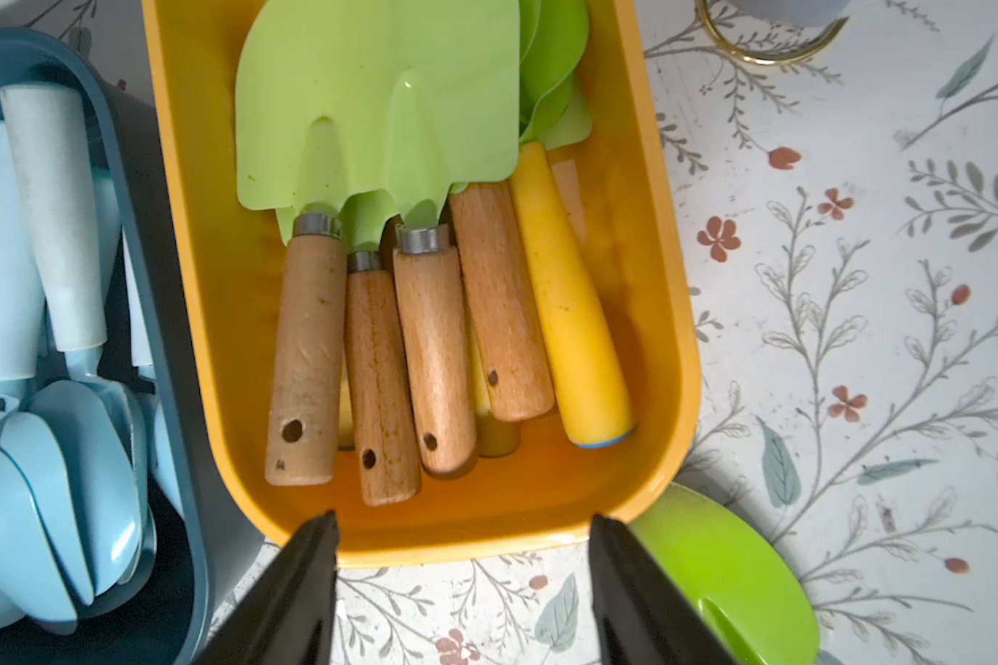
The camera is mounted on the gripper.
Which horizontal and vertical shift centers the end effector on the yellow plastic box at column 183, row 64?
left by 108 mm; up by 69 mm
How far is the yellow plastic box at column 183, row 64 from me, looking through this camera?
183 mm
